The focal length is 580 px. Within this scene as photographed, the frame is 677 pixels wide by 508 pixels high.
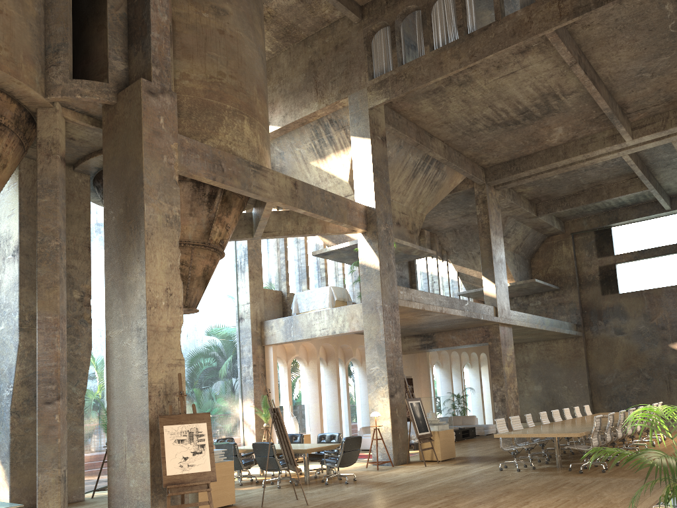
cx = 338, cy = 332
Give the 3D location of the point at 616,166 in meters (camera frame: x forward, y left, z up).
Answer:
(20.96, -10.03, 6.00)

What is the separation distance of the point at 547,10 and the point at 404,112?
4.87 meters

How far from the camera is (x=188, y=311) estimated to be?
40.5 feet

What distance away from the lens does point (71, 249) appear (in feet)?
36.3

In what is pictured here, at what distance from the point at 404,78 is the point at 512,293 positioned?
1591cm

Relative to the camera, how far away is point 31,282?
1041 centimetres

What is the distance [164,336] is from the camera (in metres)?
8.33

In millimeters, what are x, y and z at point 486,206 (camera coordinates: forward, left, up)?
(20279, -5180, 4415)

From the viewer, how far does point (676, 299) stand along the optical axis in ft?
81.5

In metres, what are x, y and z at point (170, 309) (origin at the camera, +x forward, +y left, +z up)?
(8.46, 2.45, 0.34)

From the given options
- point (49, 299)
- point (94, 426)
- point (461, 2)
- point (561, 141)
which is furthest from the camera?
point (94, 426)

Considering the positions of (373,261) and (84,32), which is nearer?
(84,32)

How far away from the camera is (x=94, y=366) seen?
43.2m

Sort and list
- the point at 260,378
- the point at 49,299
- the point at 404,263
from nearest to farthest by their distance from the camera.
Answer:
the point at 49,299 < the point at 260,378 < the point at 404,263

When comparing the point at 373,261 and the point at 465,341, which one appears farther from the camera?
the point at 465,341

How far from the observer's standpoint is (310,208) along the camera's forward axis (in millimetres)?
12682

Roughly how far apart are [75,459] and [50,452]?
2847mm

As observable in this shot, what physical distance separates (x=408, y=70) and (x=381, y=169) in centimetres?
236

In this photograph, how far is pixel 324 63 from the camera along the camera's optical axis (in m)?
15.6

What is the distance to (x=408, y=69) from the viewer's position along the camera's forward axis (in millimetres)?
13863

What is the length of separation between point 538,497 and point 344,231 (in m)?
8.08

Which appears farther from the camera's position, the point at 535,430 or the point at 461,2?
the point at 461,2

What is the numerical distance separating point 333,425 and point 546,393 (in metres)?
13.3
